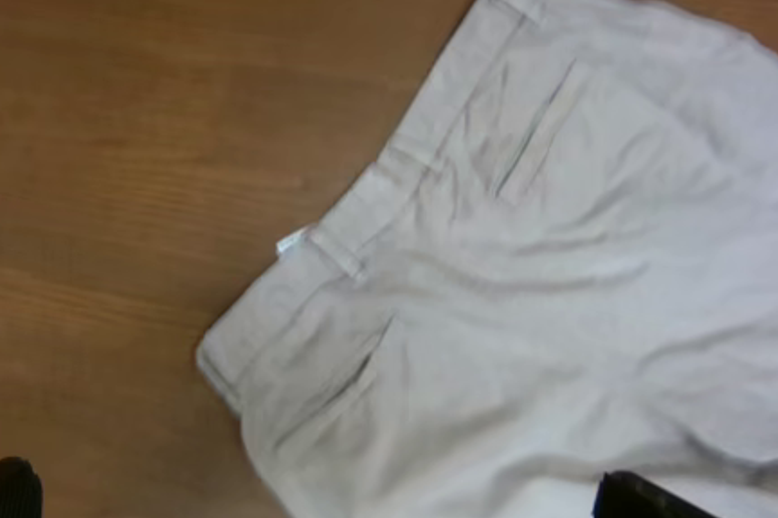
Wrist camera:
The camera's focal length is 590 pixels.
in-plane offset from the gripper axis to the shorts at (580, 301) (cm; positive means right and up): (20.7, -14.3)
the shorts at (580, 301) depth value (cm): 46.5
